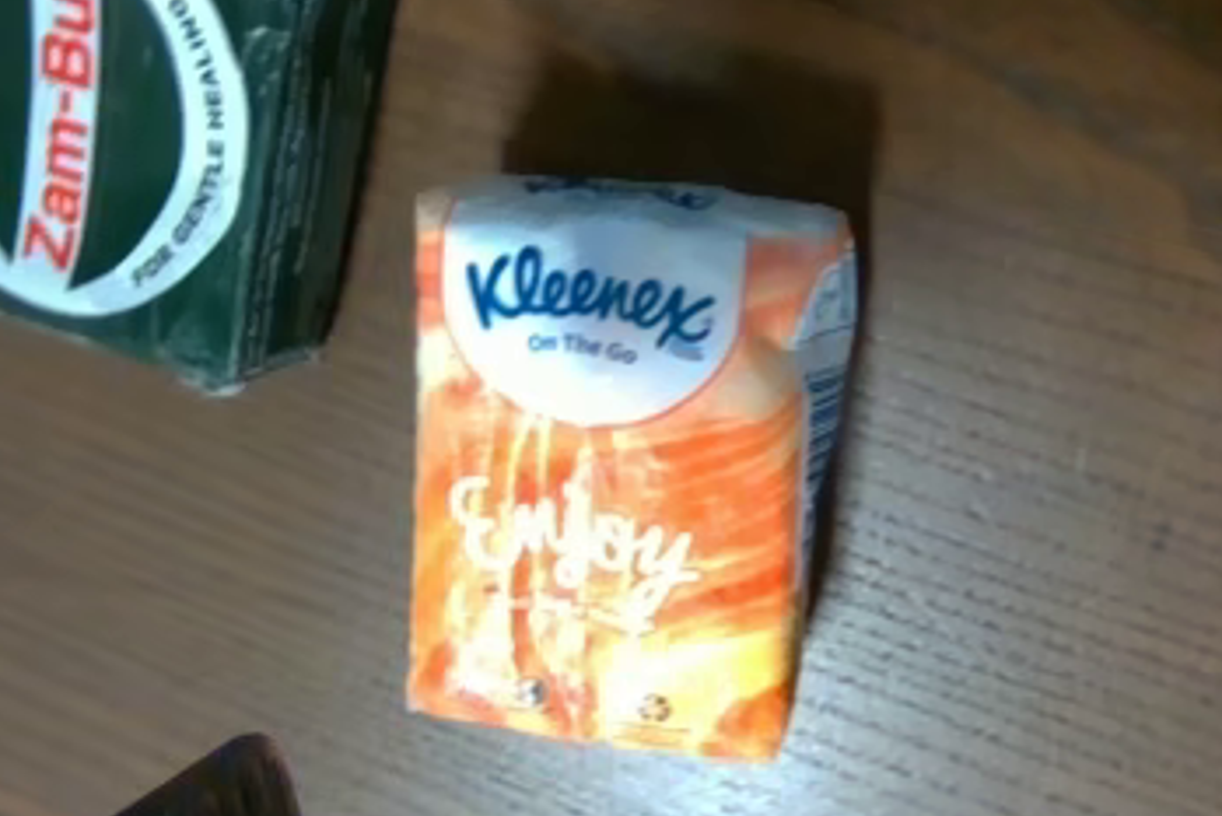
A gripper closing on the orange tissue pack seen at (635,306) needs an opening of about 2.0 inches.
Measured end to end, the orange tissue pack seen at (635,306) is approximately 3.0 inches.
